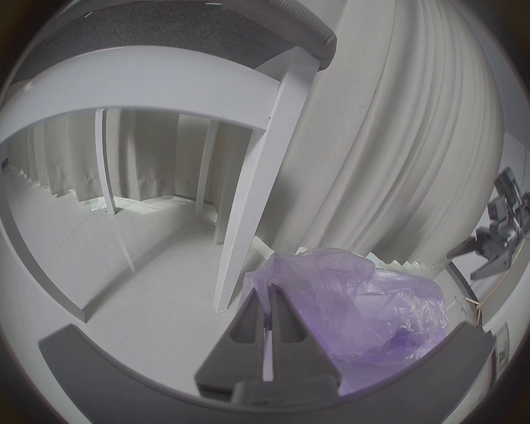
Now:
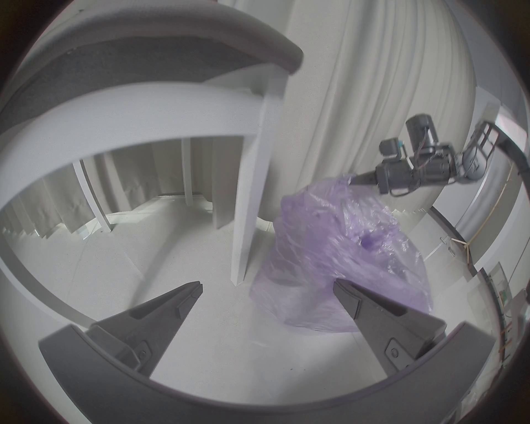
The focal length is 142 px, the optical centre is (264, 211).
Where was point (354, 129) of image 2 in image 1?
[386, 164]
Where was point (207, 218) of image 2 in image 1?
[211, 230]
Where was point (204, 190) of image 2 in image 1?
[216, 200]
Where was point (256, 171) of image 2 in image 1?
[257, 177]
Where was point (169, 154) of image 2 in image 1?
[190, 157]
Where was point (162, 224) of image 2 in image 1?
[164, 223]
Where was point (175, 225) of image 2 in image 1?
[176, 228]
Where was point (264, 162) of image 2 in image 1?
[270, 168]
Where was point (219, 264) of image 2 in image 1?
[206, 282]
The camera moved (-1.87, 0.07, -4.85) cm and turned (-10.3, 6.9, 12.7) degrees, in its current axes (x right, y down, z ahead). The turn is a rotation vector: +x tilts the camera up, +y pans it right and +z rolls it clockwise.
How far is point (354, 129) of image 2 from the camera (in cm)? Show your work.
Match in image 1: (386, 164)
Lens distortion: too large to triangulate
Depth by eye ~ 36.8 cm
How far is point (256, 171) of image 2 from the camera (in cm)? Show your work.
Match in image 1: (257, 177)
Lens distortion: small
With the camera's turn undone = (257, 177) rotated by (10.3, -6.9, -12.7) degrees = (228, 152)
Shift in x = 228 - 256 = -28 px
Pixels from centre = 228 - 264 = -36 px
Depth = (focal length * move right - pixels from centre * move ahead) / shift = (142 * (-1.87) - (-36) * (-4.85)) / (-28) = (-265.54 - 174.6) / (-28) = -440.14 / (-28) = 15.7 cm
